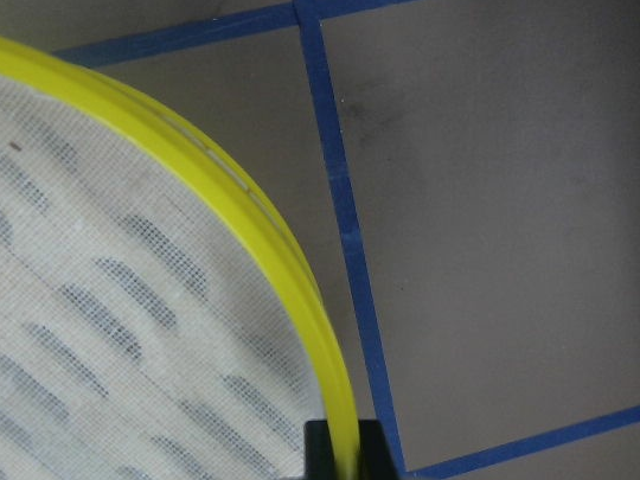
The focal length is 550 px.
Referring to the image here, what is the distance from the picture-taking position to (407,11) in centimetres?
24.6

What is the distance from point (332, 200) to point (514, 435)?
161 millimetres

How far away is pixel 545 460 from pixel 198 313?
0.774 ft

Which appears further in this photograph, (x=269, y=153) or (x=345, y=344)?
(x=345, y=344)

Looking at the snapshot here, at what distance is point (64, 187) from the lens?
0.141 m

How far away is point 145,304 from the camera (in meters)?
0.151

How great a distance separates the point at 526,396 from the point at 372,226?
125 mm

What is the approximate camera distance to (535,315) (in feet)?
0.924

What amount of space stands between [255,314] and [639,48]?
0.770 ft

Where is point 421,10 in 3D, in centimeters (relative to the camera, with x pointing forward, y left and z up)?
(24.7, -4.5, 10.2)

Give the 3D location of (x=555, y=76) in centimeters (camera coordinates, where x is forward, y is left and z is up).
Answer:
(26.2, -11.1, 7.7)

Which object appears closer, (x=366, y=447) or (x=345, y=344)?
(x=366, y=447)

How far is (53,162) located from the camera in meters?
0.139

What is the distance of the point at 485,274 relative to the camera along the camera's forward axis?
0.273 metres

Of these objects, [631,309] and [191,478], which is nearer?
[191,478]

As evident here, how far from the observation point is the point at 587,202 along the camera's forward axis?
0.903 ft

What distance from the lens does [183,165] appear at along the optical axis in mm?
106

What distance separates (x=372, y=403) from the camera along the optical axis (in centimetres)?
27.6

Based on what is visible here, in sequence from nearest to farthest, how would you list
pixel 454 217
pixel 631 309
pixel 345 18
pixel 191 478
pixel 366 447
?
1. pixel 366 447
2. pixel 191 478
3. pixel 345 18
4. pixel 454 217
5. pixel 631 309

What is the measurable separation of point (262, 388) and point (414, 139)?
0.147 metres

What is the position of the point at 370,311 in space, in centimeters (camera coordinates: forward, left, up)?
(26.7, -2.5, -3.5)

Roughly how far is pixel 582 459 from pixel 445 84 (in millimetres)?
215

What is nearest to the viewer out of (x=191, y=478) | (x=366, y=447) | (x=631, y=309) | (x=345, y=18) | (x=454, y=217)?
(x=366, y=447)
